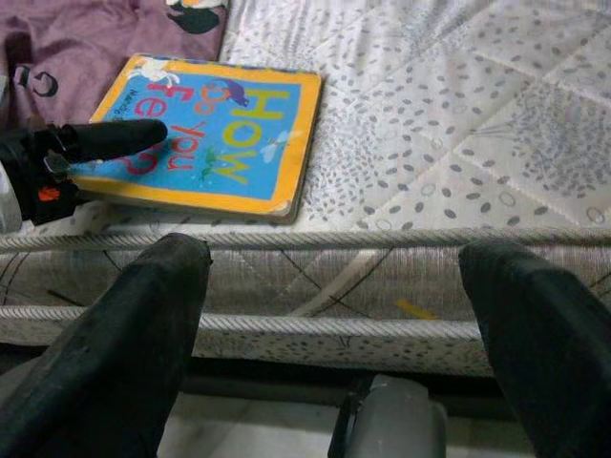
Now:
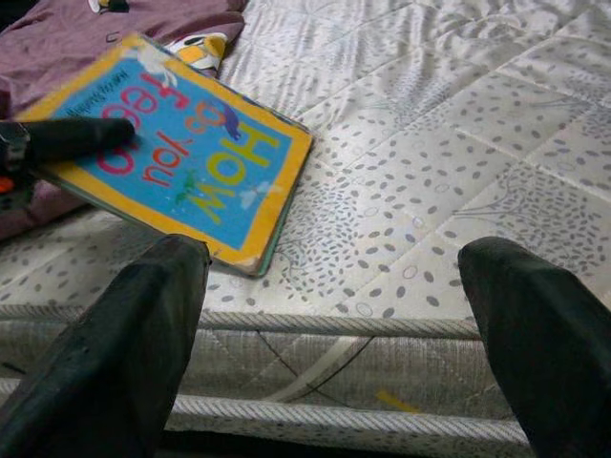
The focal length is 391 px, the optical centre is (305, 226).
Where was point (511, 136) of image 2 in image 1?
[530, 55]
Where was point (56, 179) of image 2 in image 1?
moved
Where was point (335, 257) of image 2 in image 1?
[355, 178]
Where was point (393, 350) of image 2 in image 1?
[412, 260]
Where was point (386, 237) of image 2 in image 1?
[404, 158]
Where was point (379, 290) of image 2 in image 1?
[398, 207]
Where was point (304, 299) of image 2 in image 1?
[325, 219]
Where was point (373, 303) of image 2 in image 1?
[392, 219]
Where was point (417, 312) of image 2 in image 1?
[435, 224]
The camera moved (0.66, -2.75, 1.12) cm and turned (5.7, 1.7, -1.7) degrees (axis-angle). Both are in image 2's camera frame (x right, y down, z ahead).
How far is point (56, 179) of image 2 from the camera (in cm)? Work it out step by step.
In image 1: it moved, so can't triangulate
Estimated depth ≈ 25.4 cm
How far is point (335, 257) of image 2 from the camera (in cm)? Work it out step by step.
In image 1: (355, 178)
Lens distortion: small
Corrected for the turn = (355, 178) rotated by (-5.7, -1.7, 1.7) degrees = (344, 219)
Disparity in y = 219 − 257 = -38 px
Pixels from centre = 219 − 226 = -7 px
Depth = (focal length × move down − pixels from centre × move ahead) / disparity = (391 × (-2.75) − (-7) × 1.12) / (-38) = (-1075.25 − (-7.84)) / (-38) = -1067.41 / (-38) = 28.1 cm
